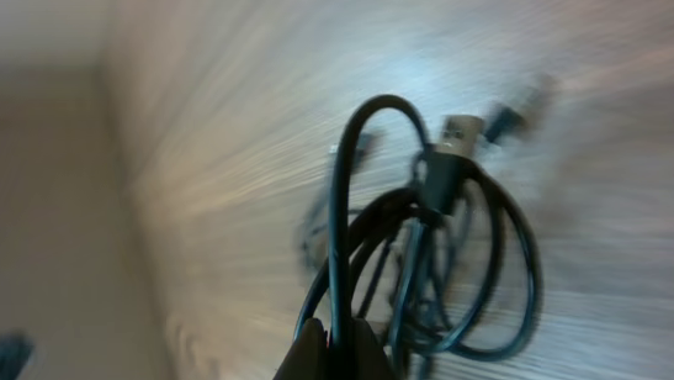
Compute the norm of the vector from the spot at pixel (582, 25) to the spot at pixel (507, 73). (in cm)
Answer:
3.5cm.
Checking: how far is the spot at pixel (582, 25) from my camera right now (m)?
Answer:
0.156m.
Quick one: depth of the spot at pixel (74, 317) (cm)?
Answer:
79.7cm.
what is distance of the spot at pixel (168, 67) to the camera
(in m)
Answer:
0.525m.
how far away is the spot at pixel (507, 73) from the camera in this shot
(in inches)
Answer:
7.2in.
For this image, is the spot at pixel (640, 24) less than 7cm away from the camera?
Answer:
No.
